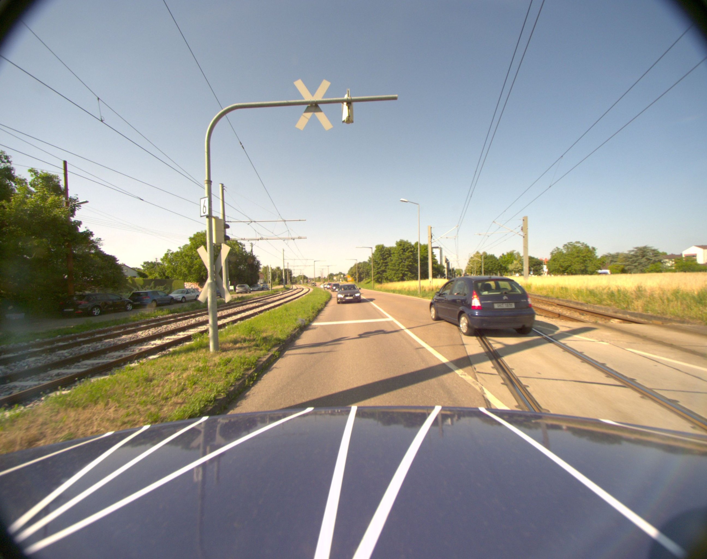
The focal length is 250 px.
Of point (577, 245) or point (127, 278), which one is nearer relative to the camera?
point (127, 278)

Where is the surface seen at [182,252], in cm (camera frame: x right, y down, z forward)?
(-3542, -611, 5110)

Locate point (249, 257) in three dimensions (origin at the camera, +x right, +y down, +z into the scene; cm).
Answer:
(-2542, -603, 5966)

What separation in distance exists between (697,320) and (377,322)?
363 inches

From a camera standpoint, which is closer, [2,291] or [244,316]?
[244,316]

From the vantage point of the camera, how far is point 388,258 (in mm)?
65465

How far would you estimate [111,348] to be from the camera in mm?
7536

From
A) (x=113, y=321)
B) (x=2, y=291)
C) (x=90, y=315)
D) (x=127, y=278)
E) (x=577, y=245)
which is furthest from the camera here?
(x=577, y=245)

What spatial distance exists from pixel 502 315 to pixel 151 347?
9730mm

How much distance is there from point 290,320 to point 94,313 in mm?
14885

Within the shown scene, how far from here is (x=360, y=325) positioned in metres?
9.33

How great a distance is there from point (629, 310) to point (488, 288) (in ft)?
29.0

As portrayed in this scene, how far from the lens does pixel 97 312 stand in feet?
51.4

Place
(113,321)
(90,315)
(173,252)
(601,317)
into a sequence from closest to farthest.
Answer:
(601,317)
(113,321)
(90,315)
(173,252)

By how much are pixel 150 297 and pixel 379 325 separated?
68.5ft

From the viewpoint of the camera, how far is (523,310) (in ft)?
15.6

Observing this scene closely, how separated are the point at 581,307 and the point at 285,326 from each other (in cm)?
1431

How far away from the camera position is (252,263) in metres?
60.8

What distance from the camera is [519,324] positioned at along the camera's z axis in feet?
15.5

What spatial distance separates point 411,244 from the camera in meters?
58.1

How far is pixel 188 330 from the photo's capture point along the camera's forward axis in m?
10.0

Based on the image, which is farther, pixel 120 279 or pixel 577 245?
pixel 577 245

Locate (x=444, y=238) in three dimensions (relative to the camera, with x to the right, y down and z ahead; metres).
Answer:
(9.80, -4.79, 27.12)
